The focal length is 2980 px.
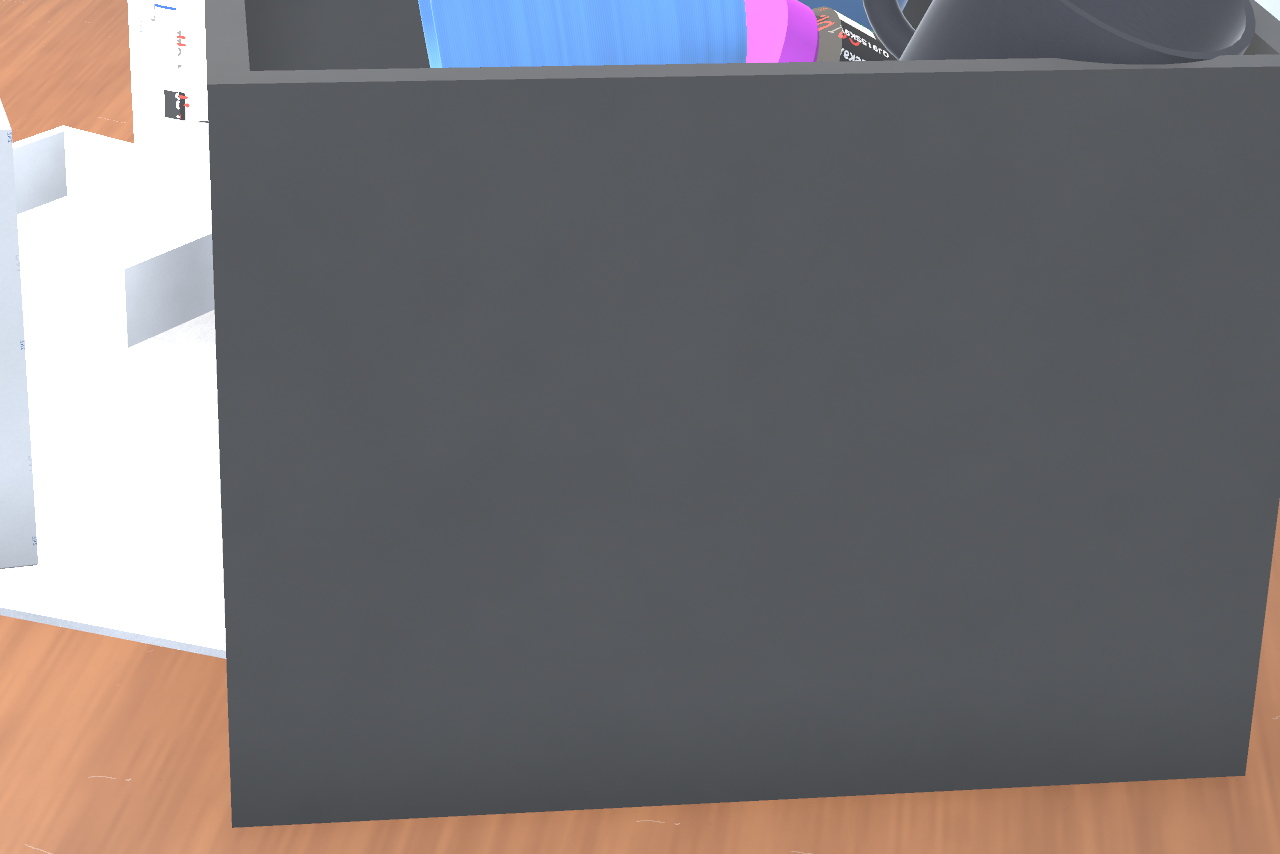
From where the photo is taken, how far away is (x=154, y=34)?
1300mm

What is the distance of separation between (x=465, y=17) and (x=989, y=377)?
18.3 centimetres

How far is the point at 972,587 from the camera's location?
33.44 inches

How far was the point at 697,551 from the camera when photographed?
0.832m

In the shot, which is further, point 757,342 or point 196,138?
point 196,138

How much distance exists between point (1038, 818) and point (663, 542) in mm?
143

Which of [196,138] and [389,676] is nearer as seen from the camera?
[389,676]

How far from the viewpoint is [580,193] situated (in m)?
0.784

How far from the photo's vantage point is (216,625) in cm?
95.9

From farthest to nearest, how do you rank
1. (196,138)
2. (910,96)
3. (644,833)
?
(196,138), (644,833), (910,96)

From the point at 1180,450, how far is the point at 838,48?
165mm

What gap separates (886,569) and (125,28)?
85.9cm

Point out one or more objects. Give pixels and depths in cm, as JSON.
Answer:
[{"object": "tray", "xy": [113, 222], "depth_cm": 129.4}]

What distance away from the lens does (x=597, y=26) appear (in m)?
0.866

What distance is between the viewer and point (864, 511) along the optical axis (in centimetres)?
83.5

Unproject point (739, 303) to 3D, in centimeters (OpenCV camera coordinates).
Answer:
(2.7, -3.3, 80.4)

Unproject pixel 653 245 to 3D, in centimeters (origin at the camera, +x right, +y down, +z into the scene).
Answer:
(0.4, -4.8, 79.3)

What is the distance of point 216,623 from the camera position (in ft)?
3.152
